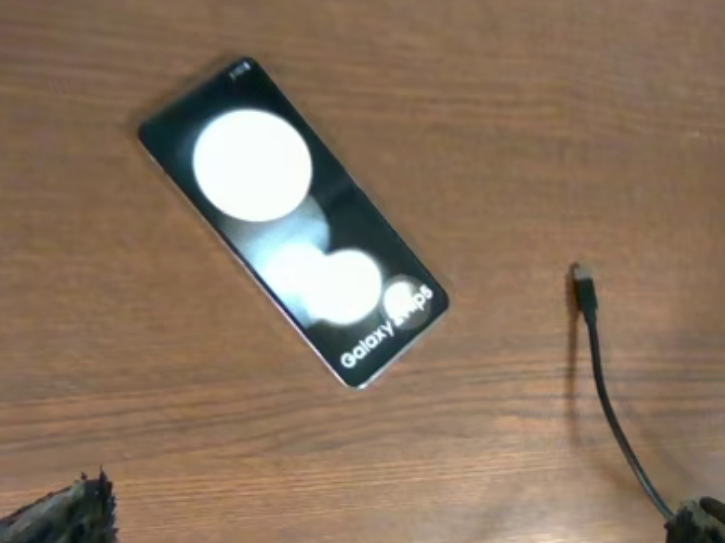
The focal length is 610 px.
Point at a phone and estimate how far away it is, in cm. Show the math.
Pixel: (235, 144)
Opposite edges: (190, 91), (404, 351)
Span in the image = √((404 − 190)² + (351 − 91)²) = 337 px
Actual span ≈ 16.5 cm
Depth = focal length × actual span ÷ span in the image = 610 × 16.5 ÷ 337 = 29.9 cm
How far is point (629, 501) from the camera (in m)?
0.340
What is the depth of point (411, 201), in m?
0.326
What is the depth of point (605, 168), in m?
0.362
